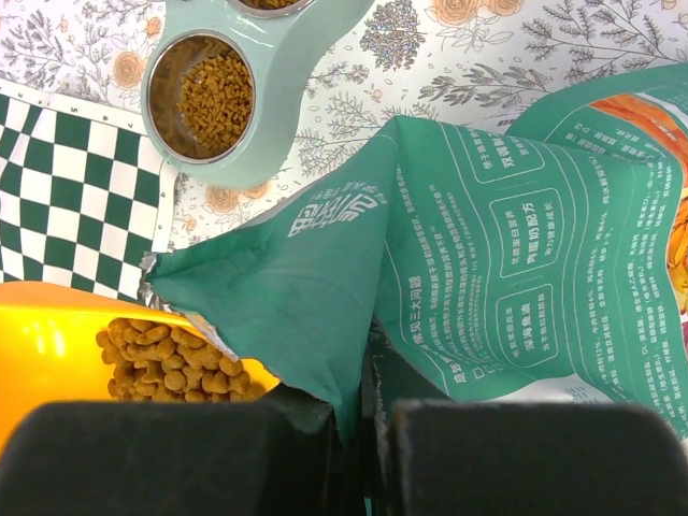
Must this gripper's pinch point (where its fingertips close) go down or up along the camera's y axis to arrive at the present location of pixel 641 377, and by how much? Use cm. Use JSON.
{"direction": "down", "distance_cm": 3.1}

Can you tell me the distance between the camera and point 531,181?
0.17 meters

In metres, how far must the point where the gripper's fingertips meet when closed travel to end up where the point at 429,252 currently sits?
0.03

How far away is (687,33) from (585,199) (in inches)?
10.84

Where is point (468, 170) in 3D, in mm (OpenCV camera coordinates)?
(45, -32, 166)

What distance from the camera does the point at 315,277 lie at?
11.1cm

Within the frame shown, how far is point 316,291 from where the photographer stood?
10.7cm

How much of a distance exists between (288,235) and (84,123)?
0.52m

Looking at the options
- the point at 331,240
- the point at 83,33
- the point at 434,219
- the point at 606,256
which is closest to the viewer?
the point at 331,240

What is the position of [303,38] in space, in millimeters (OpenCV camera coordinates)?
(-35, -195, 415)

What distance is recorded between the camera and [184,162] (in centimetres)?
44.9

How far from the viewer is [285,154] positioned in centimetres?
46.2

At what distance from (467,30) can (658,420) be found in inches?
16.72

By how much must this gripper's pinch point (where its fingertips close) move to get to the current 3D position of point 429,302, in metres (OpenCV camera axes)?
(0.025, -0.004, 0.012)

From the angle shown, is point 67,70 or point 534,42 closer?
point 534,42

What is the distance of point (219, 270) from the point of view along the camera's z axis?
12.9cm

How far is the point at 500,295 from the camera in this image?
17.2cm

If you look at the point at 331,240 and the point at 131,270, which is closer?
the point at 331,240

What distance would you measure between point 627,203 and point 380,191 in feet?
0.37

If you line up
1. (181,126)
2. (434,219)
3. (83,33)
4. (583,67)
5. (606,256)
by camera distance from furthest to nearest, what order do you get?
1. (83,33)
2. (181,126)
3. (583,67)
4. (606,256)
5. (434,219)

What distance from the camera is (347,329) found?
0.10m

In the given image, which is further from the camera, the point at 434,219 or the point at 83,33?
the point at 83,33

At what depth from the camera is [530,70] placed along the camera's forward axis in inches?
14.96

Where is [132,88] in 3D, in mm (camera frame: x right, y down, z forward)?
(-234, -188, 524)

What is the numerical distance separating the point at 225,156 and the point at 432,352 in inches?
13.02

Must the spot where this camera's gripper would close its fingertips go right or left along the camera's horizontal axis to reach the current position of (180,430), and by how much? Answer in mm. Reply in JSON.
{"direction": "left", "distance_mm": 17}

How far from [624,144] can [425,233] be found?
0.11 m
